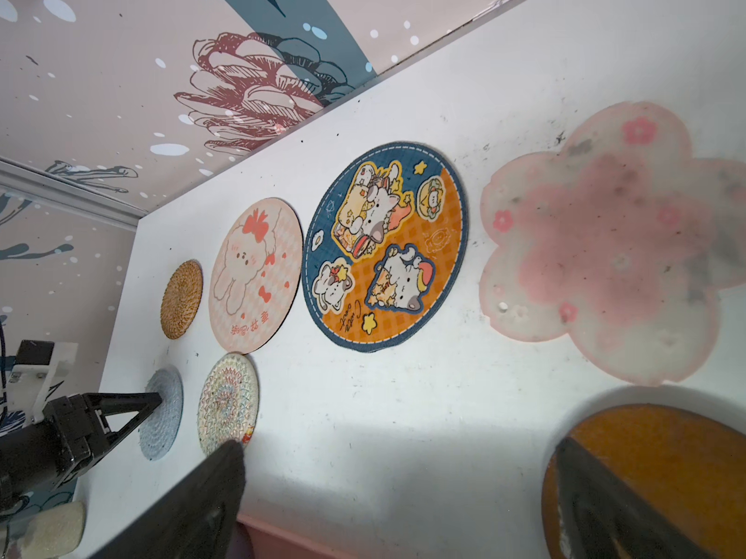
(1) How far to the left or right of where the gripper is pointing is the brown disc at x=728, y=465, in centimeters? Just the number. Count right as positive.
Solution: 14.3
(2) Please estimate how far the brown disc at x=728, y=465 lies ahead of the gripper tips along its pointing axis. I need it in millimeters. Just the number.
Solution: 27
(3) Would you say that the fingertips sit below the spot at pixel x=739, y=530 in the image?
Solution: no
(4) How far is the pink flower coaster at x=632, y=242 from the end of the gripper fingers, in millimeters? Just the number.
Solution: 172
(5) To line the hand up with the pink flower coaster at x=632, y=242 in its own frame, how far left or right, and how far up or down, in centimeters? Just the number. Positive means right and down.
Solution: [13.3, -2.4]
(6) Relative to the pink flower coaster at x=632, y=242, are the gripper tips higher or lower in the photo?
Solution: lower
